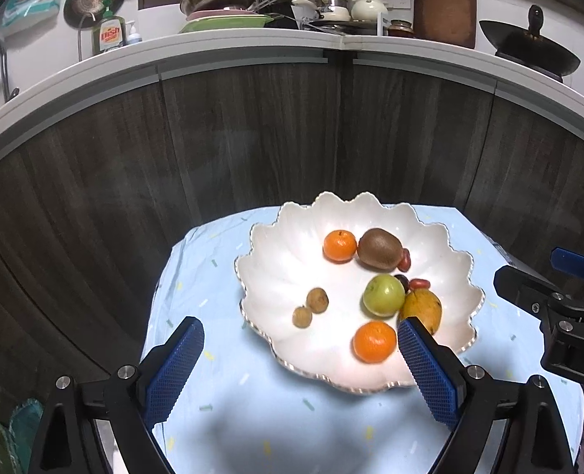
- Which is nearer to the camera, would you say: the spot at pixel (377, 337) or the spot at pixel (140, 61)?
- the spot at pixel (377, 337)
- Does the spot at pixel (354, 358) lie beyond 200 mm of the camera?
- yes
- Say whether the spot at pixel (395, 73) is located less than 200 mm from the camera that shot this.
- no
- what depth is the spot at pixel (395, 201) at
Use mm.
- 616 mm
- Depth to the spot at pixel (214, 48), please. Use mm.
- 332 mm
